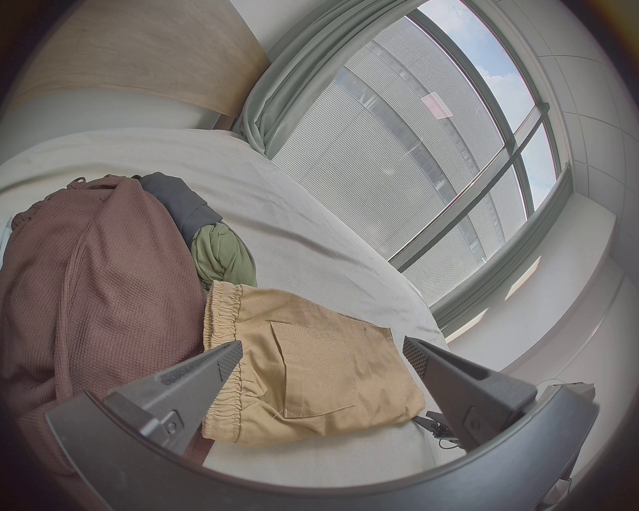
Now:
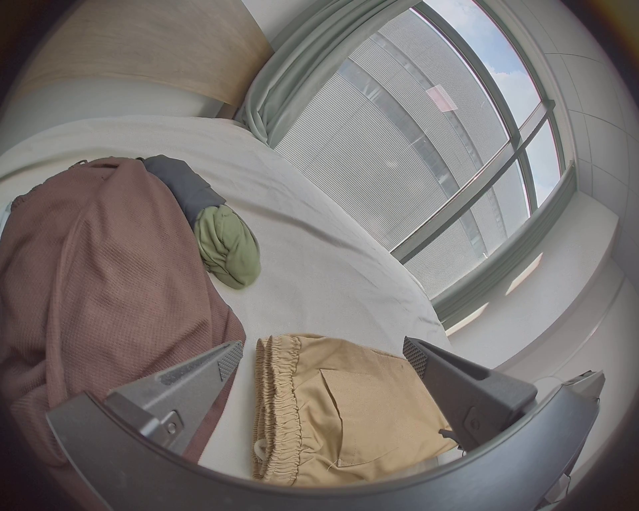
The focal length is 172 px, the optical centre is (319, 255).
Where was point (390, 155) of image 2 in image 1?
[386, 163]
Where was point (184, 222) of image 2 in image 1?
[181, 242]
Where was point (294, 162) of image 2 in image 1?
[292, 172]
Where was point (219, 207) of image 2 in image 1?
[215, 225]
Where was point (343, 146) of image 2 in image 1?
[340, 156]
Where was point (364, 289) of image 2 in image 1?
[361, 301]
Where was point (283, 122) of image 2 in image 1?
[281, 132]
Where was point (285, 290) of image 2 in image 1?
hidden
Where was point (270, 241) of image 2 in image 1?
[266, 256]
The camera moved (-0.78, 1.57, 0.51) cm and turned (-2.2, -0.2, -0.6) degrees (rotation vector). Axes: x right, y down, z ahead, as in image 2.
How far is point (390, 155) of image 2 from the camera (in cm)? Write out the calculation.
Match in image 1: (386, 163)
Lens distortion: too large to triangulate
Depth: about 104.5 cm
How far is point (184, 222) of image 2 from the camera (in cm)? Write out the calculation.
Match in image 1: (181, 242)
Lens distortion: too large to triangulate
Depth: about 17.4 cm
